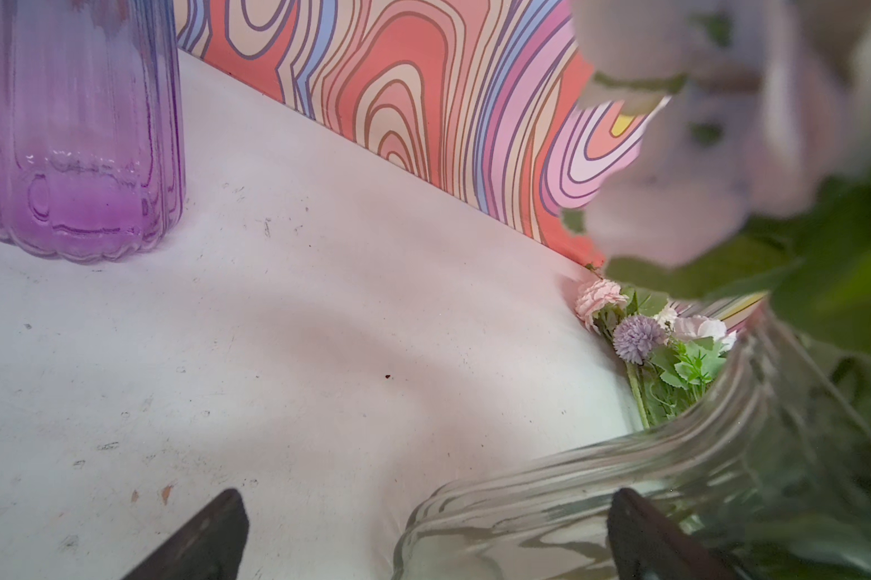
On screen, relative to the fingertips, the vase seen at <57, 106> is higher.
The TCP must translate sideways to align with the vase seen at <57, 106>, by 16.1 cm to the left.
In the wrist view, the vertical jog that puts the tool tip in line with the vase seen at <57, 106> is 8.5 cm up.
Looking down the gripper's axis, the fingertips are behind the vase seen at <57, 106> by 12.0 cm.
